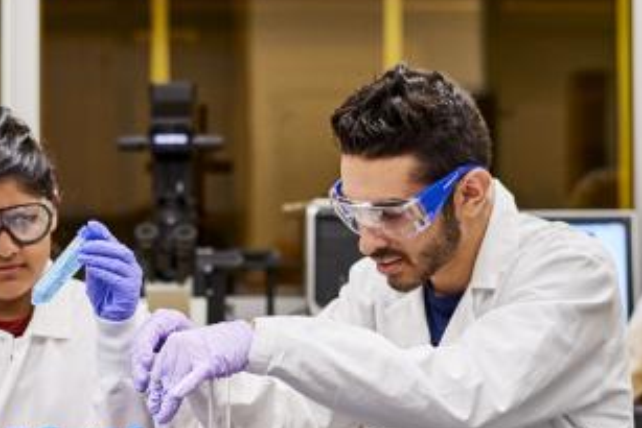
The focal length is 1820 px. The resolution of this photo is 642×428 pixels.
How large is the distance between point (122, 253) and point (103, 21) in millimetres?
6016

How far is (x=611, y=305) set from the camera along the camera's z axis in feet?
8.96

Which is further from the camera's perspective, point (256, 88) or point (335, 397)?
point (256, 88)

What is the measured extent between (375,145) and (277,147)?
5.95 meters

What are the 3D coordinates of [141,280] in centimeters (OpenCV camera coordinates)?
(-26, 10, 266)

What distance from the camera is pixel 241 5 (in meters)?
8.87

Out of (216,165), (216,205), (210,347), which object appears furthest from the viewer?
(216,205)

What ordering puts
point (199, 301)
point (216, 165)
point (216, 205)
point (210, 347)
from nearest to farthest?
point (210, 347), point (199, 301), point (216, 165), point (216, 205)

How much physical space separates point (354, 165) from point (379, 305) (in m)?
0.32

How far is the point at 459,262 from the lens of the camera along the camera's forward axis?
110 inches

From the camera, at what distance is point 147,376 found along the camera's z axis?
2.50 meters

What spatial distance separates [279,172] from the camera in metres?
8.56

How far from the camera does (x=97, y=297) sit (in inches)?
105

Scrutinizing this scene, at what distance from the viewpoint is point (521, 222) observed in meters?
2.87

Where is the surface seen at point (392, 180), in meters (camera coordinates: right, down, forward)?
(0.11, -0.05, 2.72)

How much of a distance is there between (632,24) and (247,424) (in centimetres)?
272

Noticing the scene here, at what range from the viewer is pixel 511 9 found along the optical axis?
8641 millimetres

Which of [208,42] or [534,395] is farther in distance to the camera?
[208,42]

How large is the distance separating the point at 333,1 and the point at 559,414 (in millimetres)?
6361

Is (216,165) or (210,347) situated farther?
(216,165)

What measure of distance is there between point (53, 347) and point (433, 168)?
66 centimetres

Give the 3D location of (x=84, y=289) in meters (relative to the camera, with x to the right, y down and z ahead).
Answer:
(-0.38, 0.12, 2.92)

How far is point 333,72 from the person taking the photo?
895 centimetres
